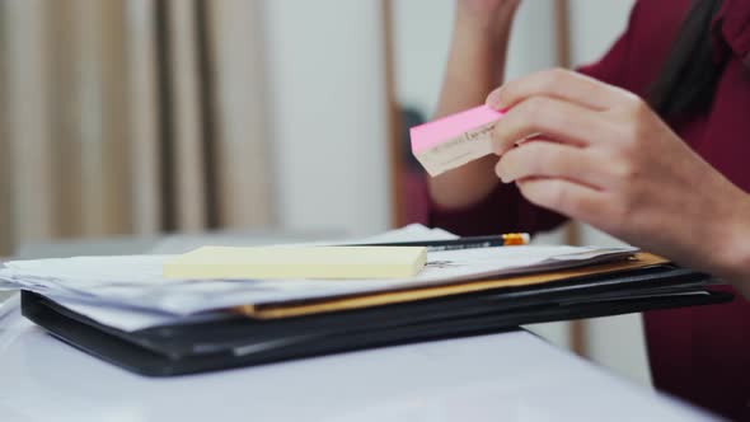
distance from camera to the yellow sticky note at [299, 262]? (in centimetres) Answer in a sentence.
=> I'd estimate 47.4cm.
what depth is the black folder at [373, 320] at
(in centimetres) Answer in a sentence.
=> It's roughly 44.1cm from the lens.
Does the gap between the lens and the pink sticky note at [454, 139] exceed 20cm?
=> Yes.
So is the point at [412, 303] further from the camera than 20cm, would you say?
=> Yes.
